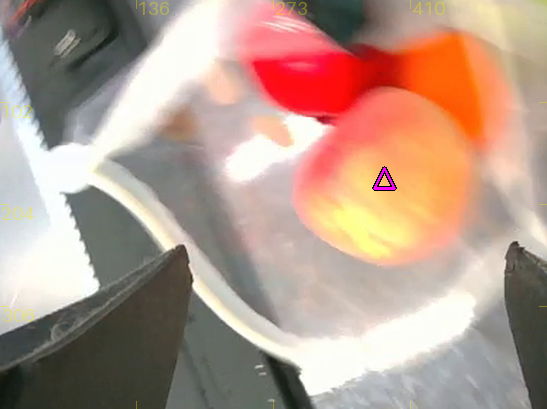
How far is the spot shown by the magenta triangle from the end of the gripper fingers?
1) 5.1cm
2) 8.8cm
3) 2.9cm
2
